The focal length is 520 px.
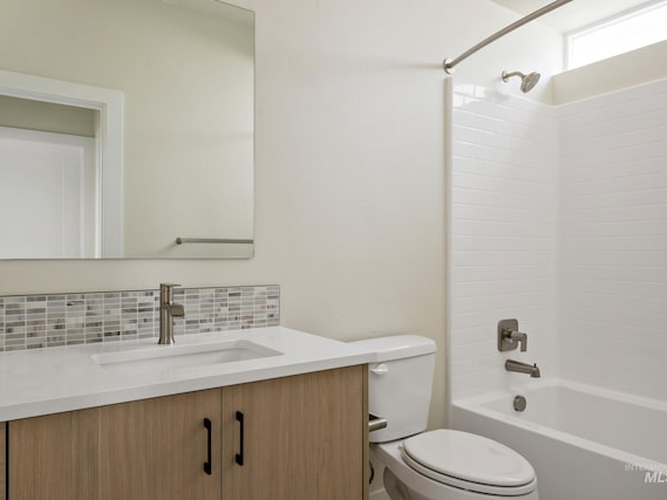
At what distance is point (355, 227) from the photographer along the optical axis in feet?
6.79

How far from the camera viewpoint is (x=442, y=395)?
2343 millimetres

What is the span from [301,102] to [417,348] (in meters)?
1.02

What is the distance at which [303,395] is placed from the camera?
4.17 feet

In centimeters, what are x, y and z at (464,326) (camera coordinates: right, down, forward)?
(61, 35, 240)

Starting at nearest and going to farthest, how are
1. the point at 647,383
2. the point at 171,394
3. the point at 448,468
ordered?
the point at 171,394, the point at 448,468, the point at 647,383

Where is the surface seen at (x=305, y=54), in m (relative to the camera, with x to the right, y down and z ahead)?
(-0.11, -0.73, 1.93)

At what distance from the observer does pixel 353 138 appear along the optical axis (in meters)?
2.06

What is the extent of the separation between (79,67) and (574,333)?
2580 mm

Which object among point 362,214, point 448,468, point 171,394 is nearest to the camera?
point 171,394

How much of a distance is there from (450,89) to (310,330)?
1282mm

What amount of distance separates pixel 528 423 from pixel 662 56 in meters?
1.85

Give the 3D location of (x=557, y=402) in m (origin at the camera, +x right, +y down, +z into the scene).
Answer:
(1.15, 0.78, 2.68)

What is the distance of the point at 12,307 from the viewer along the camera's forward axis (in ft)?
4.49

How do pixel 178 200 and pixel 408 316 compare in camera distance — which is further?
pixel 408 316

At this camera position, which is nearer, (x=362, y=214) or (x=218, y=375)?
(x=218, y=375)

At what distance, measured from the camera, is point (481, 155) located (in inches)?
98.3

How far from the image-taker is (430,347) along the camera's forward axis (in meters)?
1.99

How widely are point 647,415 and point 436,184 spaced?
4.62ft

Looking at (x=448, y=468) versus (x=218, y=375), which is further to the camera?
(x=448, y=468)

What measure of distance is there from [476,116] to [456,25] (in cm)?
43

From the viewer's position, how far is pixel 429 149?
7.59 ft

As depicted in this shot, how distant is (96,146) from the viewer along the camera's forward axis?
4.91 ft
